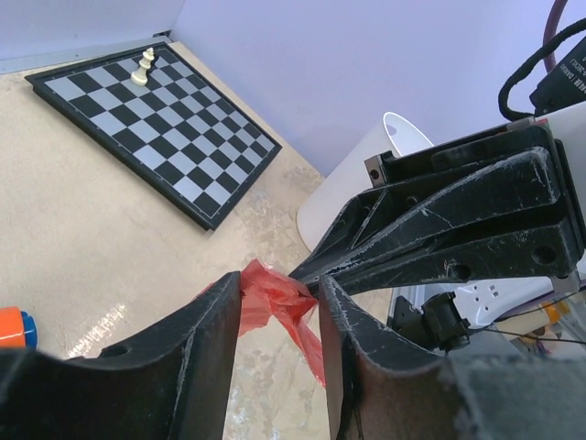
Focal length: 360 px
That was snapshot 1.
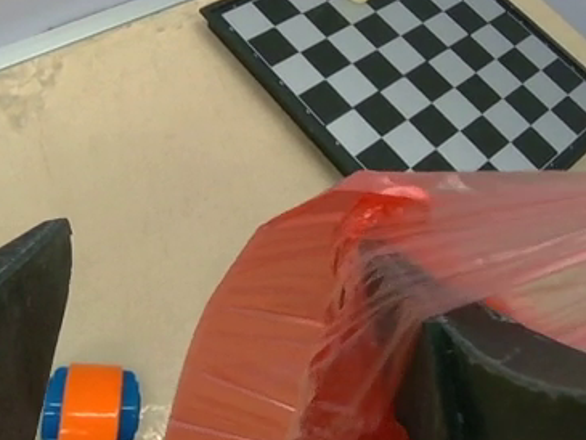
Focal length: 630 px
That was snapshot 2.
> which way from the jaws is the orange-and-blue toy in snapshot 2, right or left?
Left.
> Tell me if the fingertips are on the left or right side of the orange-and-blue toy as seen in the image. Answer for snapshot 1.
Right.
